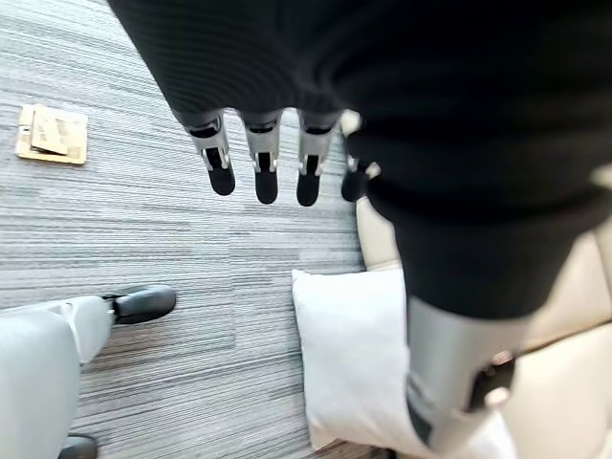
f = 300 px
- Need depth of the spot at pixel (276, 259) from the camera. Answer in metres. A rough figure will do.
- 0.72 m
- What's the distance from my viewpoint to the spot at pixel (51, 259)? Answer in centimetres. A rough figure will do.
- 50 cm
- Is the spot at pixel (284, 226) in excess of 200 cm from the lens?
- no
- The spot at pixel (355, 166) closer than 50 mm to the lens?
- no
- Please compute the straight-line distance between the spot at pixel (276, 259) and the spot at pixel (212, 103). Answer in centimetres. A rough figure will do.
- 63 cm
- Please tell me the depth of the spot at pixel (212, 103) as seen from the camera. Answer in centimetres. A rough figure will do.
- 9 cm
